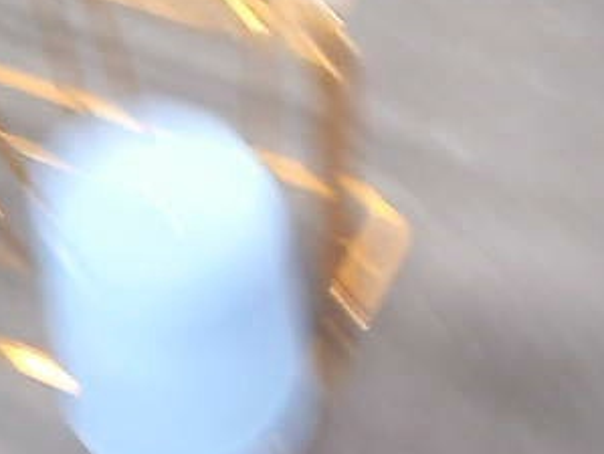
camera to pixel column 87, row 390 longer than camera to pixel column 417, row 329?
no
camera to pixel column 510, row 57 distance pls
Roughly 43.6 centimetres.
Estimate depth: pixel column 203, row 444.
Maybe 27.4 centimetres.
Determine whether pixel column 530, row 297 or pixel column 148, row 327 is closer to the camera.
Pixel column 148, row 327 is closest.
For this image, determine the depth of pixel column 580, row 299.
About 36.6 centimetres from the camera.
